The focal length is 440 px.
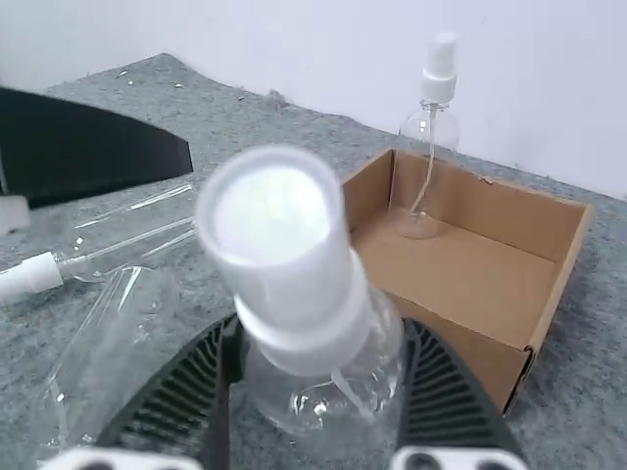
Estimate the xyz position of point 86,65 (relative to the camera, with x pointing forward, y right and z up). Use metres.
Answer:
(0.841, -0.448, 0.324)

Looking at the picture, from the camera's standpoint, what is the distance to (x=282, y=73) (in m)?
0.581

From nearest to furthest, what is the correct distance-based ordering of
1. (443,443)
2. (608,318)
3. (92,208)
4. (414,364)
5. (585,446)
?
1. (443,443)
2. (414,364)
3. (585,446)
4. (608,318)
5. (92,208)

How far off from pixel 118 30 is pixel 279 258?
825 mm

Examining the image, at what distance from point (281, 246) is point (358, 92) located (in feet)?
1.626

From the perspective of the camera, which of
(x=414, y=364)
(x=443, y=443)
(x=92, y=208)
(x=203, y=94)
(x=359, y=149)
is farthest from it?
(x=203, y=94)

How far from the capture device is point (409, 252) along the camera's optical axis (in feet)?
1.112

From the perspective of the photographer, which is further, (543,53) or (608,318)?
(543,53)

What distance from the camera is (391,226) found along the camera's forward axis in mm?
366

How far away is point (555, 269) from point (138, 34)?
70.2 centimetres

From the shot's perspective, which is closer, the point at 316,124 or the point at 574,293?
the point at 574,293

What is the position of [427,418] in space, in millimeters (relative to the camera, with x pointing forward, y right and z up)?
(87, 21, -36)

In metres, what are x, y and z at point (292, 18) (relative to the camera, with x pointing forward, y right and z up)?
(0.536, -0.037, 0.263)

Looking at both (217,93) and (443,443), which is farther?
(217,93)

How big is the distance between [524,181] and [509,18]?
0.152 metres

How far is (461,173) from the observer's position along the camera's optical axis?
1.128 ft

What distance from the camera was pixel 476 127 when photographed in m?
0.469

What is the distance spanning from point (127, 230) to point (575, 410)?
330 mm

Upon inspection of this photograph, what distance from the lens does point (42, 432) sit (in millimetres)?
219

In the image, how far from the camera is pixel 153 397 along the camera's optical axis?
89 millimetres

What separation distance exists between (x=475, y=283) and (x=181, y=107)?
0.439m

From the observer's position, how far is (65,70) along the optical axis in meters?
0.897

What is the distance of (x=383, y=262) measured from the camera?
1.076 ft
